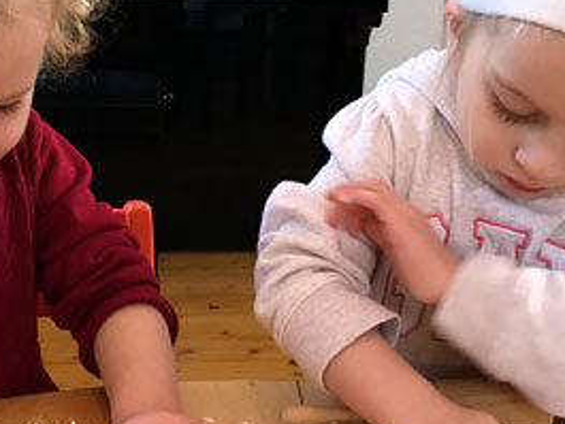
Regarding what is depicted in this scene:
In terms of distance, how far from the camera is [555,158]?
0.81m

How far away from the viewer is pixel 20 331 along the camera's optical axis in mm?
1054

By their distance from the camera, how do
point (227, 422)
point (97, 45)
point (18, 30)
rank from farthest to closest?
point (97, 45)
point (227, 422)
point (18, 30)

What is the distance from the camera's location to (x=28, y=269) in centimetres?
103

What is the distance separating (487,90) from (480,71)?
17 mm

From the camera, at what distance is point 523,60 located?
789 mm

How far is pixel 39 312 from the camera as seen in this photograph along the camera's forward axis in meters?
1.07

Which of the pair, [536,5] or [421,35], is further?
[421,35]

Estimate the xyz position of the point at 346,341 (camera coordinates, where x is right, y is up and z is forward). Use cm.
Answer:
(5, -11, 87)

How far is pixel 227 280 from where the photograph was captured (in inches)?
112

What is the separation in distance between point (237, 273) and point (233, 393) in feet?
6.41

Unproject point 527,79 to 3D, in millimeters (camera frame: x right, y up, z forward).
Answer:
(178, 96, 787)

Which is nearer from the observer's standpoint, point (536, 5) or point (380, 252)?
point (536, 5)

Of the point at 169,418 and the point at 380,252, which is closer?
the point at 169,418

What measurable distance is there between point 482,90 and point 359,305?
0.67ft

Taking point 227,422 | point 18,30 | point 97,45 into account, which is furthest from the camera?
point 97,45

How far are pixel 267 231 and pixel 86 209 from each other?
200 millimetres

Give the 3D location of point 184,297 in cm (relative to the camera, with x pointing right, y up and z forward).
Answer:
(-25, -22, 271)

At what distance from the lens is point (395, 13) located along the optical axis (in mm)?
3184

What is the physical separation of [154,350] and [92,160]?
1981mm

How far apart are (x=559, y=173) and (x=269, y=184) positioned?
2193 millimetres

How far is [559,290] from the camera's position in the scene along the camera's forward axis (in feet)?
2.77

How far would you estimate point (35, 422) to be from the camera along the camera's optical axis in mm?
872
